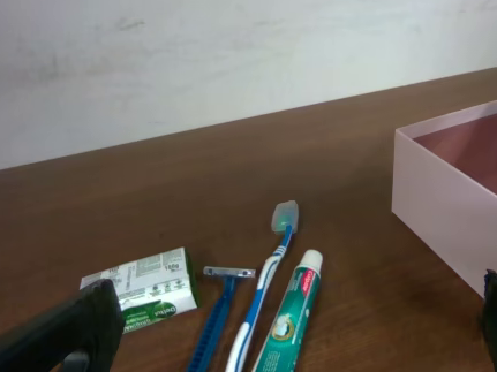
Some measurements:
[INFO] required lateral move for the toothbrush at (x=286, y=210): Left
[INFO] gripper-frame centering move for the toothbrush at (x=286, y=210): 0.017 m to the left, 0.135 m down
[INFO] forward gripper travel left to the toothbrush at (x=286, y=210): 0.250 m
